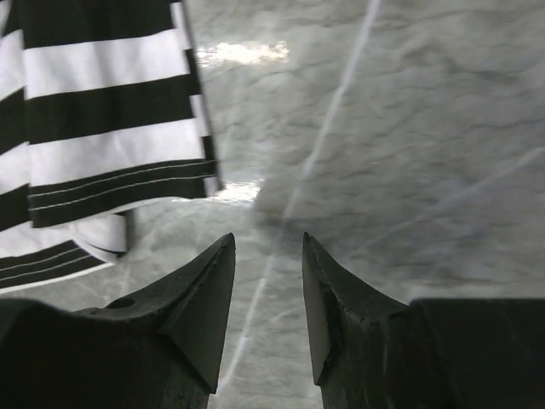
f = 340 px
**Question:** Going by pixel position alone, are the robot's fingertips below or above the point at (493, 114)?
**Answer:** Below

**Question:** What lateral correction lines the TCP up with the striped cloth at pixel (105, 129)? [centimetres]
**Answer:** Left: 7.5 centimetres

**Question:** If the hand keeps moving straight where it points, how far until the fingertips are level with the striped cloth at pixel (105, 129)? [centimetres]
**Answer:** 4.2 centimetres

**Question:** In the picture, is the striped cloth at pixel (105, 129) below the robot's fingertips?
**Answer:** No

